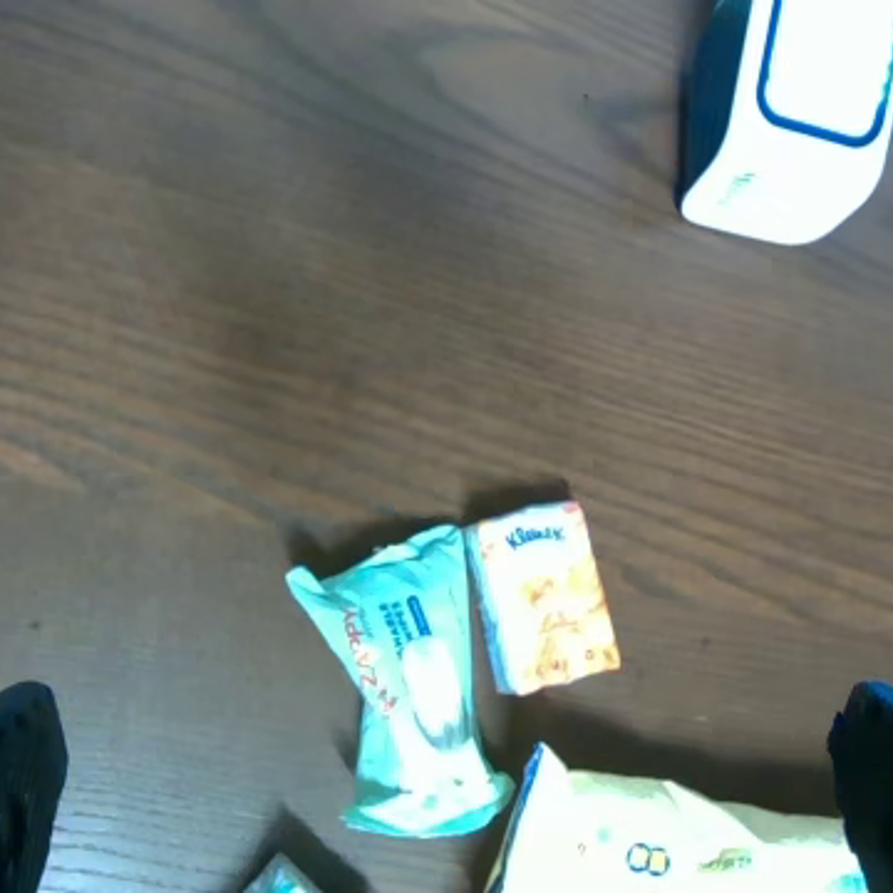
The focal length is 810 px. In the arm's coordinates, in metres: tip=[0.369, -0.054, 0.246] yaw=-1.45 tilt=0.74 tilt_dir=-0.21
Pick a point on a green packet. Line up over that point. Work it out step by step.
Green packet: at (388, 608)
Going straight down, the gripper lands at: (259, 664)
Gap right in the picture: about 0.045 m
Gap up in the picture: about 0.023 m
Picture right, in the arm's axes = (cos(yaw), sin(yaw)) = (cos(-1.45), sin(-1.45)) = (0.121, -0.993)
Picture up, in the arm's axes = (-sin(yaw), cos(yaw)) = (0.993, 0.121)
Move = gap right * picture right + gap up * picture up = 0.045 * (0.121, -0.993) + 0.023 * (0.993, 0.121) = (0.028, -0.042) m
Target = tip + move = (0.369, -0.054) + (0.028, -0.042) = (0.397, -0.096) m
Distance to move = sqrt(0.028^2 + (-0.042)^2) = 0.050 m
Lined up already (within 0.02 m)? 0.050 >= 0.02, so no
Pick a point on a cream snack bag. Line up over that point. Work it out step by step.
Cream snack bag: at (542, 594)
Going straight down, the gripper lands at: (259, 664)
Gap right in the picture: about 0.110 m
Gap up in the picture: about 0.030 m
Picture right, in the arm's axes = (cos(yaw), sin(yaw)) = (cos(-1.45), sin(-1.45)) = (0.121, -0.993)
Picture up, in the arm's axes = (-sin(yaw), cos(yaw)) = (0.993, 0.121)
Move = gap right * picture right + gap up * picture up = 0.110 * (0.121, -0.993) + 0.030 * (0.993, 0.121) = (0.043, -0.106) m
Target = tip + move = (0.369, -0.054) + (0.043, -0.106) = (0.412, -0.160) m
Distance to move = sqrt(0.043^2 + (-0.106)^2) = 0.114 m
Lined up already (within 0.02 m)? 0.114 >= 0.02, so no
